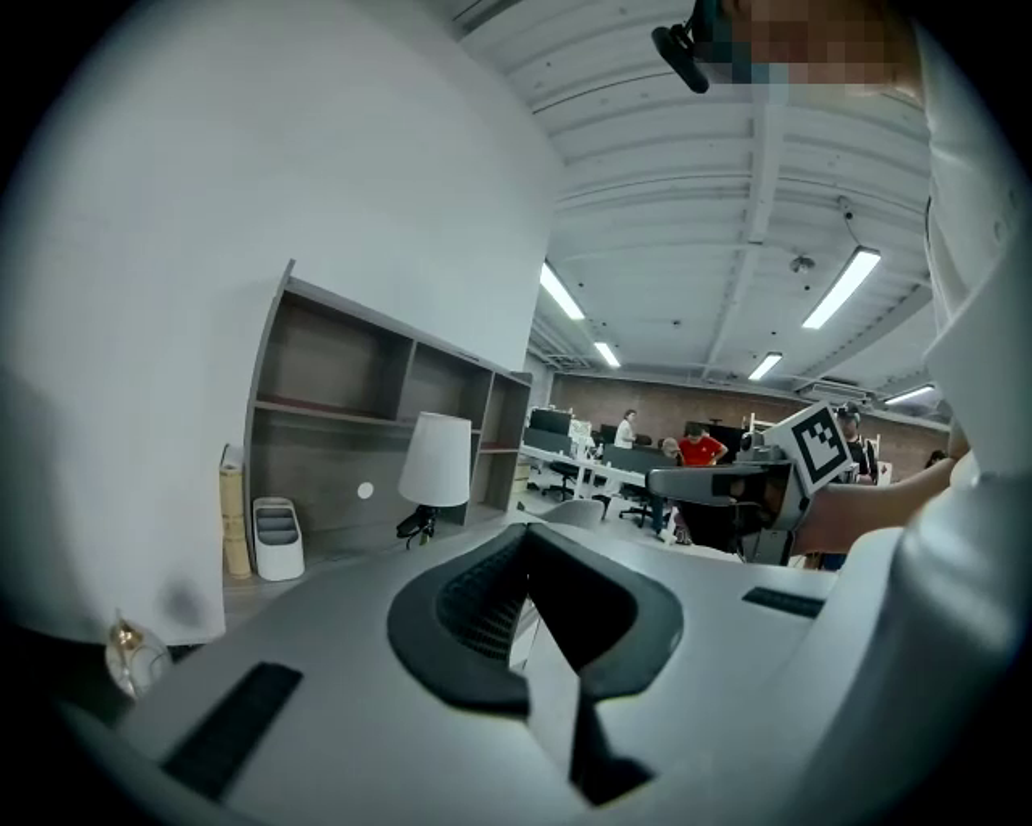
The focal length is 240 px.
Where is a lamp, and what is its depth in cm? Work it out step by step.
Position in the image: (434, 465)
Edges: (400, 476), (468, 479)
Size in the image = √((468 - 400)² + (479 - 476)²) = 68 px
True size ≈ 14.6 cm
Depth = focal length · true size / size in the image = 240 · 14.6 / 68 = 51.5 cm
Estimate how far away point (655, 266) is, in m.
2.215
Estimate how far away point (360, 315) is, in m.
0.458
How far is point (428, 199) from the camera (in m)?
0.628
